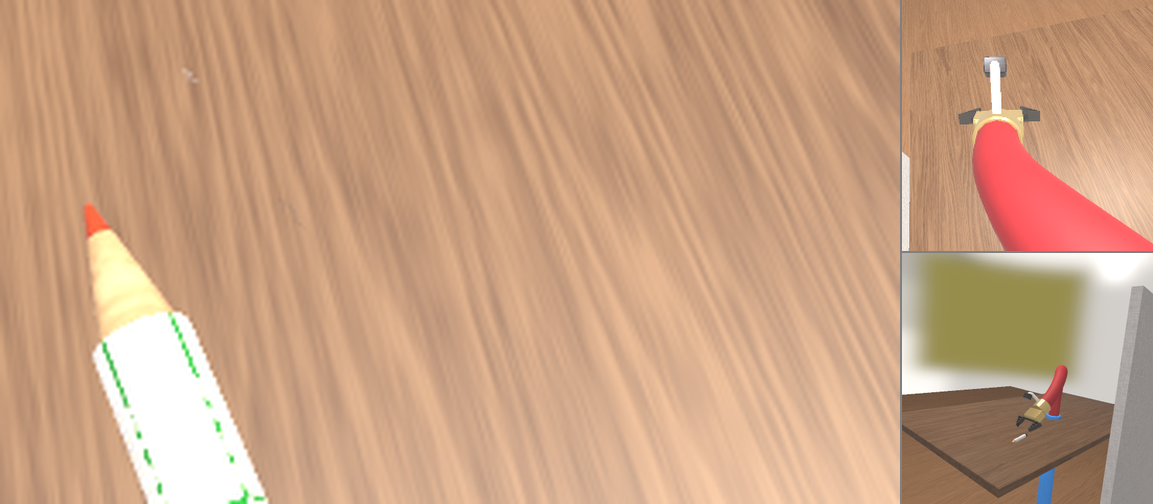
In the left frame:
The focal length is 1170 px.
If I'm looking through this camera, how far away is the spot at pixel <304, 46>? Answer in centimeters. It's about 21.6 cm away.
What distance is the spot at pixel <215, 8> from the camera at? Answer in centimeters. 21.8 cm or so.
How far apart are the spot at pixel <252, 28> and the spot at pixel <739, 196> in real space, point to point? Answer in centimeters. Roughly 9.1 cm in a straight line.
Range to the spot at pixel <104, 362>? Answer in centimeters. 17.4 cm.
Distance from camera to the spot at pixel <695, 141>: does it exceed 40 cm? No.
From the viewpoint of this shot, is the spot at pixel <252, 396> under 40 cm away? Yes.
